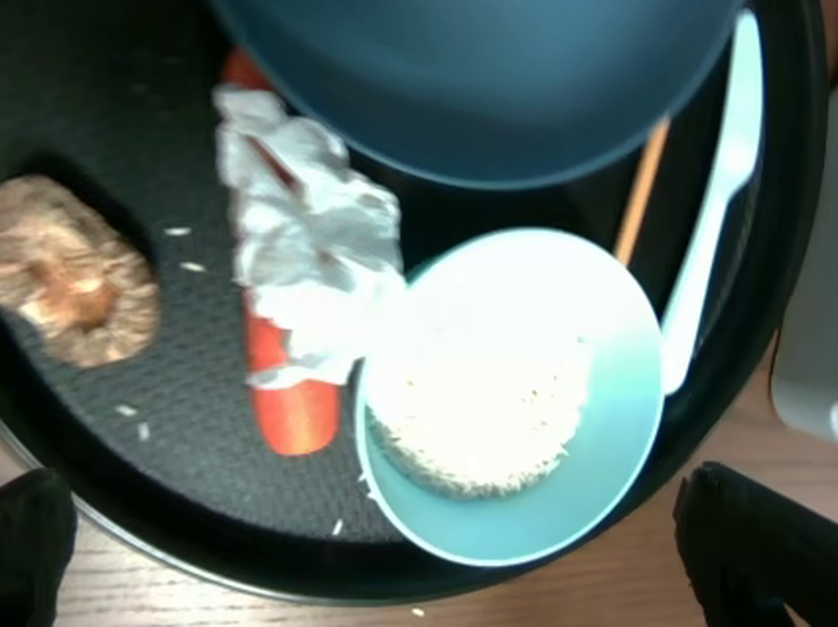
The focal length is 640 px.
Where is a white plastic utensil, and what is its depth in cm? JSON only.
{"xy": [742, 107], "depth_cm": 28.1}
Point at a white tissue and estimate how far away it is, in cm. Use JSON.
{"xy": [318, 263], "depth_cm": 18.0}
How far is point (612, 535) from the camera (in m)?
0.305
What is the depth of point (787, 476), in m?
0.336
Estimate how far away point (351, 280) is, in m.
0.185
